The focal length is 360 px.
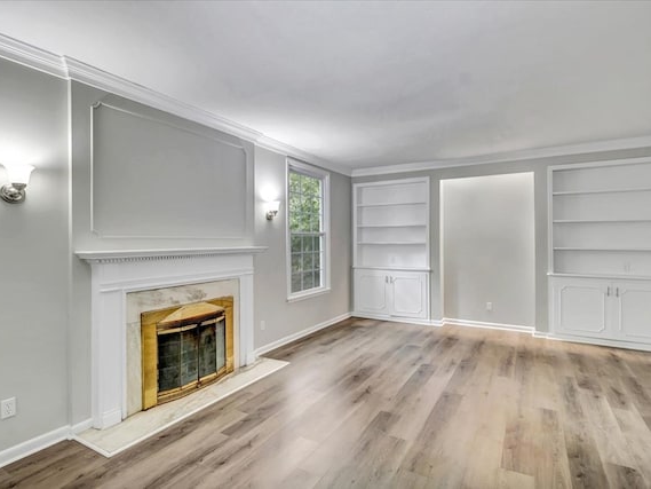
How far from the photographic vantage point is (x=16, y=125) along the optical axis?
7.57 ft

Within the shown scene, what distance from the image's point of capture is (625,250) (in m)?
4.43

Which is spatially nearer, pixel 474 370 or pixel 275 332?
pixel 474 370

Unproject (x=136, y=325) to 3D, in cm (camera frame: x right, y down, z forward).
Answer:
(-149, 64, 286)

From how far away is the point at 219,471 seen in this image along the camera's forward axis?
2.17 m

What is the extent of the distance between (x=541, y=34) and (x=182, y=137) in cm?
289

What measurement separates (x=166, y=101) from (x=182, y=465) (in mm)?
2780

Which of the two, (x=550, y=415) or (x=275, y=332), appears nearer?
(x=550, y=415)

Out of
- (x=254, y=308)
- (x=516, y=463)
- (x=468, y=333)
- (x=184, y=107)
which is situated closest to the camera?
(x=516, y=463)

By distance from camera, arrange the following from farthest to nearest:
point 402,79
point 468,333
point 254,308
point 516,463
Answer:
point 468,333, point 254,308, point 402,79, point 516,463

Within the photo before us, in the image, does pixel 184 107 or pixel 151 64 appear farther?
pixel 184 107

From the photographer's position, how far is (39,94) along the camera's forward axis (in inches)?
94.7

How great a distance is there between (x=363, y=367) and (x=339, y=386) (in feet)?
1.89

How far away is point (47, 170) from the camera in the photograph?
2443 millimetres

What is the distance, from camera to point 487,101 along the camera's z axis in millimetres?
3099

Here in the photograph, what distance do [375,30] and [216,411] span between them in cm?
296

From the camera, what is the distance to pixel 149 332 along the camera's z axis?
9.68ft

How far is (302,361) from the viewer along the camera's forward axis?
404 cm

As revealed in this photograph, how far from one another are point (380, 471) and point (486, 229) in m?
4.31

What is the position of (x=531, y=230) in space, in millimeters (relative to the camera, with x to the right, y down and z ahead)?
(3015, -200, 5170)

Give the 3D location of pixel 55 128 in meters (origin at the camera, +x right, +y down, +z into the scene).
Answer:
(-1.83, -0.79, 2.47)

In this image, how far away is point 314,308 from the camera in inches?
208

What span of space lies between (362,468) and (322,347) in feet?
7.90
